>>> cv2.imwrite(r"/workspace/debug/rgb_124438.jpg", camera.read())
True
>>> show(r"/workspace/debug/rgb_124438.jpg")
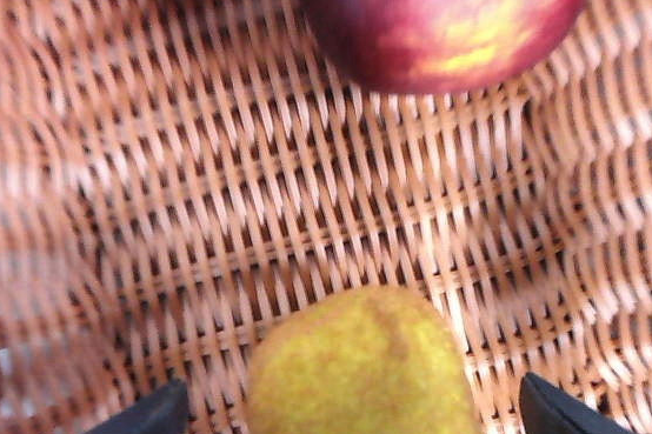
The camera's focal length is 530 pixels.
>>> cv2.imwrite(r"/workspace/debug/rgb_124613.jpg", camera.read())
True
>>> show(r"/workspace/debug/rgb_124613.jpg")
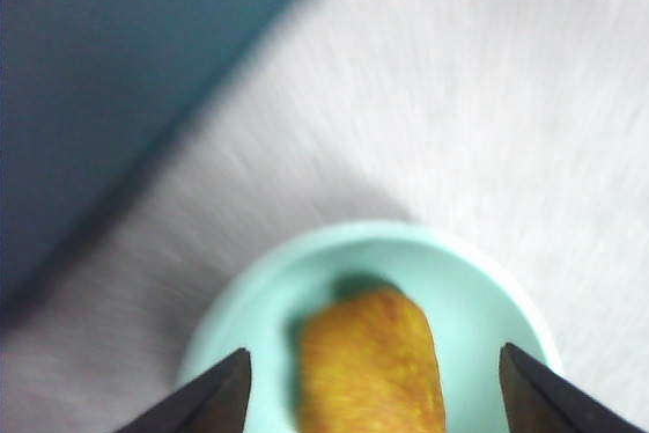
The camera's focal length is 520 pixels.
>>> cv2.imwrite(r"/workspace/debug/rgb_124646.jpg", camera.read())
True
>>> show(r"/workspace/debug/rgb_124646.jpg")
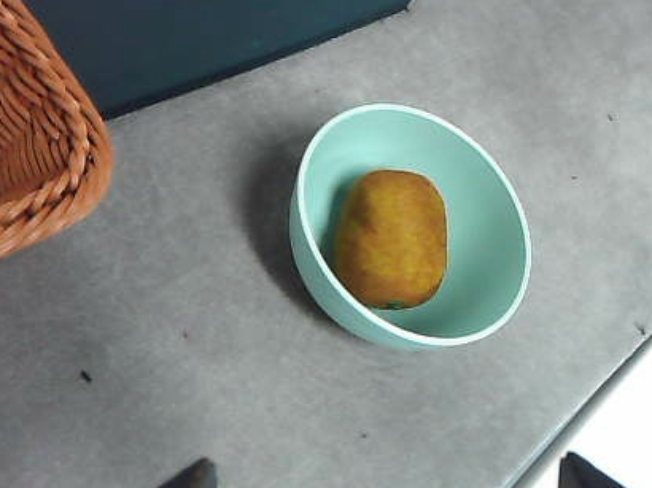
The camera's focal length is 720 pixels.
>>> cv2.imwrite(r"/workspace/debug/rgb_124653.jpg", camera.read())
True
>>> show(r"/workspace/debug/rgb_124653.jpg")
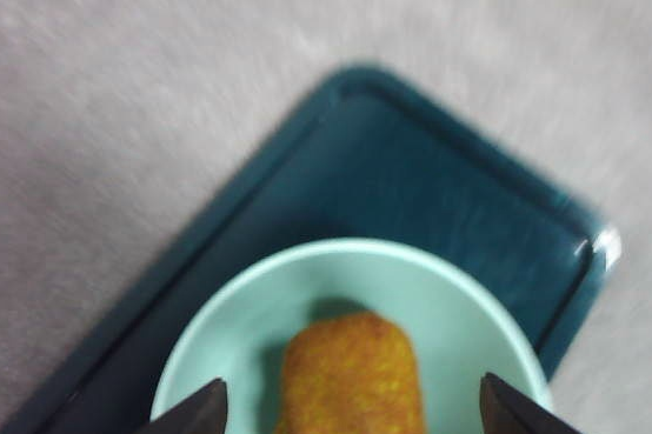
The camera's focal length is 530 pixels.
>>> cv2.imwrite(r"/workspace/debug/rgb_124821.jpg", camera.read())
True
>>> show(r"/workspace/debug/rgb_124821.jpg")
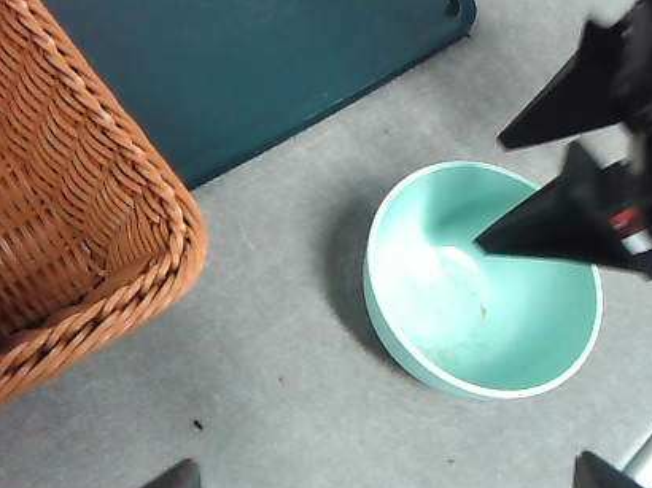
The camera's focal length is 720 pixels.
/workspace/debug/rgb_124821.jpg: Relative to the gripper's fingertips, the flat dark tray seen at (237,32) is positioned 3.4 in left, 2.8 in up and 12.8 in forward.
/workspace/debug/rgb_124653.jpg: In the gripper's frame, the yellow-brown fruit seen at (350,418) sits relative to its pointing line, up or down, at 1.5 in down.
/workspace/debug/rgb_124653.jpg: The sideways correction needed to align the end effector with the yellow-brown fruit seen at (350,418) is 0.1 in left.
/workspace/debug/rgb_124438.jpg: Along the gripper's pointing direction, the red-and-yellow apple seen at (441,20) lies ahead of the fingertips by 0.4 in.
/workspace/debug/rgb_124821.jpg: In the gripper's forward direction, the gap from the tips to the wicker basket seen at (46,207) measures 8.5 in.
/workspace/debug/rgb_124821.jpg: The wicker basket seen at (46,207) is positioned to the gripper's left.
